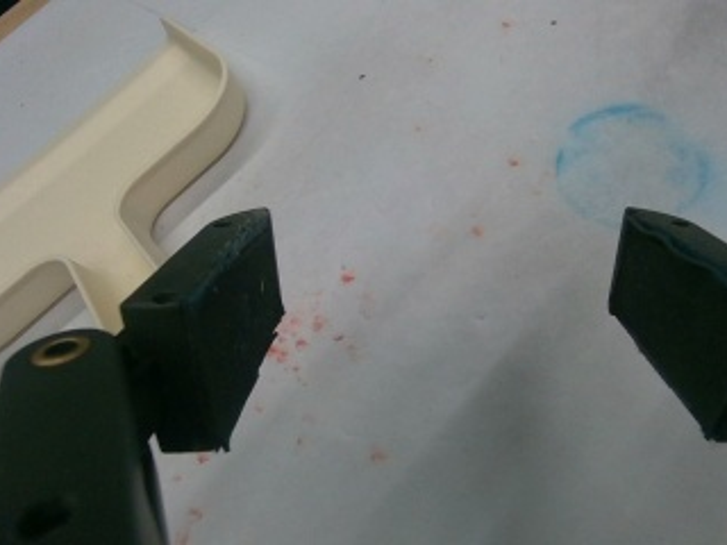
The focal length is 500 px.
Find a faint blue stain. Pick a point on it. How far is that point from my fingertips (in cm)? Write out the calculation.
Where the fingertips would meet: pixel (442, 251), depth ≈ 10.8 cm
Faint blue stain: pixel (632, 164), depth ≈ 15.8 cm
Forward = object depth - fingertip depth = 15.8 - 10.8 = 5.0 cm
Right of the fingertips ≈ 6.3 cm
Down from the fingertips ≈ -3.0 cm
Straight-line distance = √(forward² + right² + down²) = √(5.0² + 6.3² + (-3.0)²) = 8.6 cm
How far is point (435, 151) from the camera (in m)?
0.18
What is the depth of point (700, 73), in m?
0.17
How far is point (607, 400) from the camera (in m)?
0.13
